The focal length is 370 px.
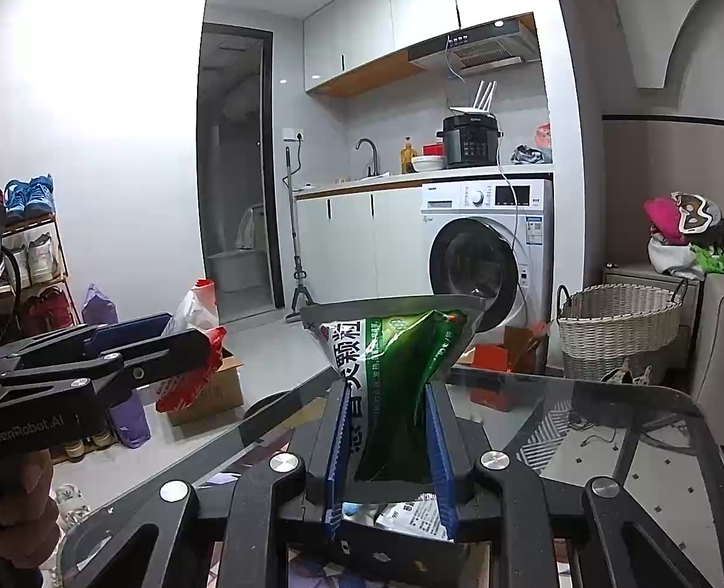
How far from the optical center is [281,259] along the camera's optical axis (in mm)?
2490

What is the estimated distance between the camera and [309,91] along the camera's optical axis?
7.827 ft

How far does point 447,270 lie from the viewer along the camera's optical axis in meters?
1.580

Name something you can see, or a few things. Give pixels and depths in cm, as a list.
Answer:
- green packet [400,391]: 11.2 cm

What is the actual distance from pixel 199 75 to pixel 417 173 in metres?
1.643

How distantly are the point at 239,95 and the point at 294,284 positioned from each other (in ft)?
4.630

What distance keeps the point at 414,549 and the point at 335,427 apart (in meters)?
0.202

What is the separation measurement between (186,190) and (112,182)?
1.149ft

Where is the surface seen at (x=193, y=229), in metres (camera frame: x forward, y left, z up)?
(1.491, 0.747, 0.289)

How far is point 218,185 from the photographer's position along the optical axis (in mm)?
2242

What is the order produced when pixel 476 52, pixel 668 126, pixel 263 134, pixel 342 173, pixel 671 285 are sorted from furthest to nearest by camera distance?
pixel 342 173 > pixel 263 134 > pixel 476 52 > pixel 668 126 > pixel 671 285

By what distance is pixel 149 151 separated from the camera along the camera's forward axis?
1303 mm

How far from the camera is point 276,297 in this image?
257.0 cm

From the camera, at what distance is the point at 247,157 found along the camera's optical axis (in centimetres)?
232.0

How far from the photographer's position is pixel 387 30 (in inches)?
69.12

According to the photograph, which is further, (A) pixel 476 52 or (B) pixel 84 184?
(A) pixel 476 52

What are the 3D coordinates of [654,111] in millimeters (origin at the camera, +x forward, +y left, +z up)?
(1150, -1351, 881)
